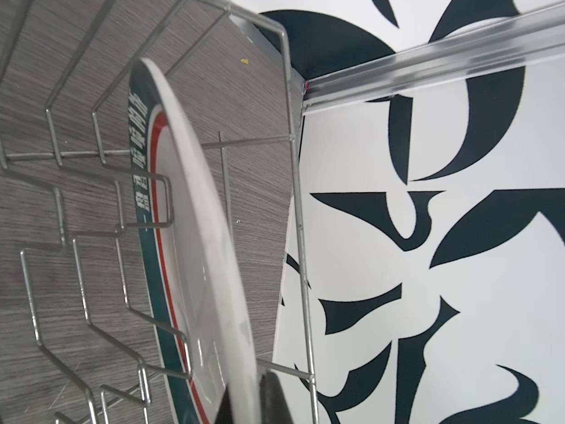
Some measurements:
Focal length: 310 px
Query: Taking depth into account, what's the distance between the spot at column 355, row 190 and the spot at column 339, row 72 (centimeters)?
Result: Looks like 16.0 centimeters.
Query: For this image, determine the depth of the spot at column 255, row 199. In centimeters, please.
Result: It's about 34.4 centimeters away.
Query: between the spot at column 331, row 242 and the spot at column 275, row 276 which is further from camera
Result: The spot at column 331, row 242 is more distant.
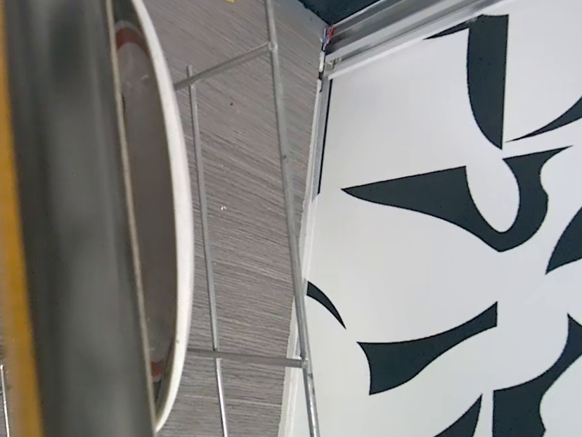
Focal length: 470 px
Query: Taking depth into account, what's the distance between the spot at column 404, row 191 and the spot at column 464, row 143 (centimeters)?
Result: Looks like 5.5 centimeters.
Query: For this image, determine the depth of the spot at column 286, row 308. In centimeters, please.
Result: It's about 42.1 centimeters away.
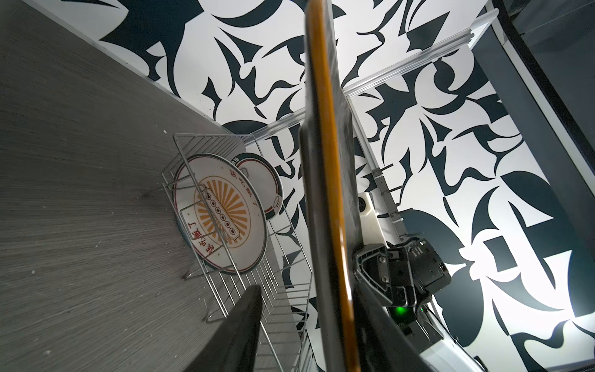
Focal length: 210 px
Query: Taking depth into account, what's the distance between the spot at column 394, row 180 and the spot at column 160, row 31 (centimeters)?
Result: Looks like 75.9 centimeters.
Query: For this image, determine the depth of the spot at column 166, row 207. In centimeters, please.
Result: It's about 37.2 centimeters away.
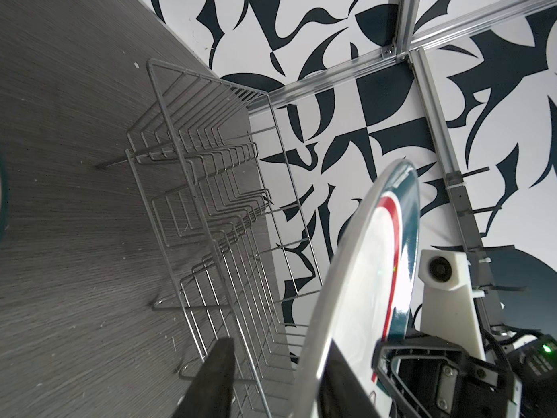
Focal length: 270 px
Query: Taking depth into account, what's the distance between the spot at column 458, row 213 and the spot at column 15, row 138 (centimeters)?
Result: Looks like 72.2 centimeters.
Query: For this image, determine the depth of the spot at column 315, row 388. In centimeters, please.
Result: It's about 7.0 centimeters away.
